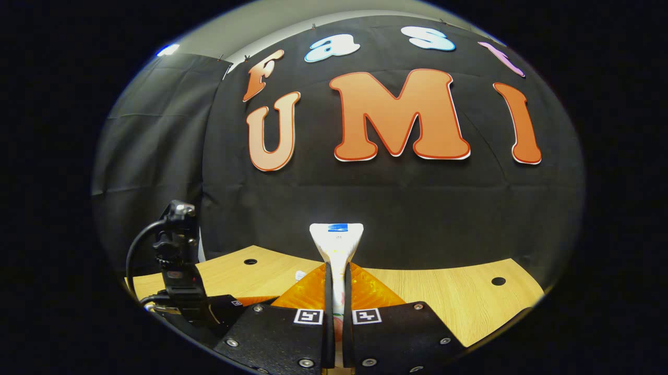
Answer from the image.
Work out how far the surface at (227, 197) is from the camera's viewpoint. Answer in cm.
The depth is 64.7 centimetres.
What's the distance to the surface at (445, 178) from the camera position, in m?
Close to 0.339 metres.
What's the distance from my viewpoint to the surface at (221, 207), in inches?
Roughly 25.4 inches from the viewpoint.
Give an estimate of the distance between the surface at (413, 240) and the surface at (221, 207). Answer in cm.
approx 78.5 centimetres
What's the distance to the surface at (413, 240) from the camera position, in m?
Close to 0.409 metres.
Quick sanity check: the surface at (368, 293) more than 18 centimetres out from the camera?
no
